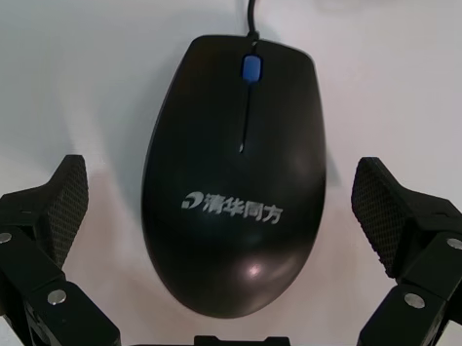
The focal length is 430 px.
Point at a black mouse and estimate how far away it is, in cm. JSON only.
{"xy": [236, 158], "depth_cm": 13.8}
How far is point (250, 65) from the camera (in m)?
0.159
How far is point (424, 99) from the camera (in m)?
0.193
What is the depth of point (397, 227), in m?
0.118
